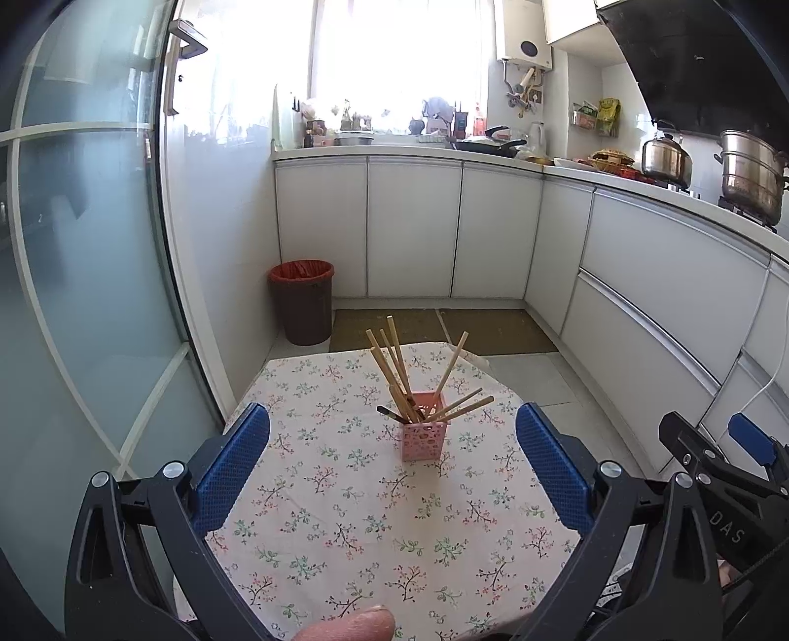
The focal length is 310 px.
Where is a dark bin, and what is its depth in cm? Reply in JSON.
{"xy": [300, 283], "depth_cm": 107.6}
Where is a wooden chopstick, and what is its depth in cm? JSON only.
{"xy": [445, 410], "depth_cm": 45.9}
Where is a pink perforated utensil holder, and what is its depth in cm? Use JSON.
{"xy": [420, 442], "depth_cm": 46.1}
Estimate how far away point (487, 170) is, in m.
1.176
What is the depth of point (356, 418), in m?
0.571
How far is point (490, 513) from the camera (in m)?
0.390
